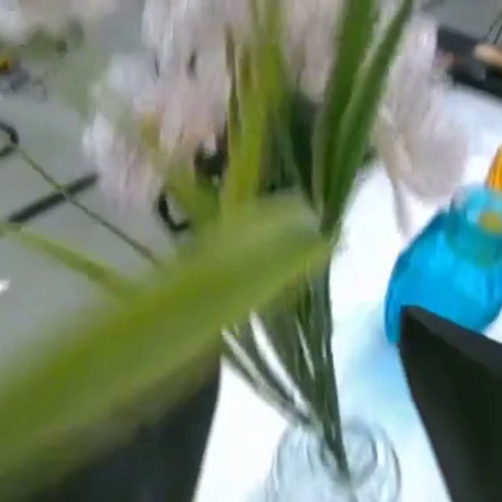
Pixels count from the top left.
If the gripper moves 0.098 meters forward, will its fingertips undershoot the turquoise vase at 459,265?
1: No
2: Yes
2: Yes
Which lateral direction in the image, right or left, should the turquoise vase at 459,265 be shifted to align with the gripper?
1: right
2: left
2: left
